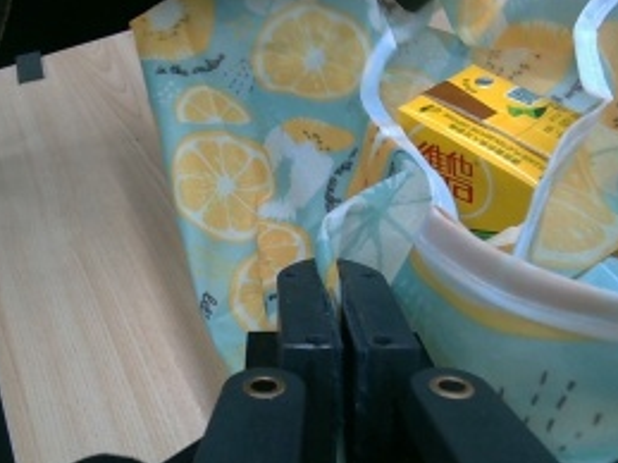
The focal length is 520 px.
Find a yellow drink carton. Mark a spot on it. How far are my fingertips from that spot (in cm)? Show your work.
Where the fingertips would meet: at (321, 299), depth ≈ 11.2 cm
Yellow drink carton: at (483, 127), depth ≈ 15.5 cm
Forward = object depth - fingertip depth = 15.5 - 11.2 = 4.3 cm
Right of the fingertips ≈ 5.2 cm
Down from the fingertips ≈ -4.9 cm
Straight-line distance = √(forward² + right² + down²) = √(4.3² + 5.2² + (-4.9)²) = 8.3 cm
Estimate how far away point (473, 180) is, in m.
0.155
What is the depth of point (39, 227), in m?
0.301
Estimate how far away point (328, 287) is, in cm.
9.9
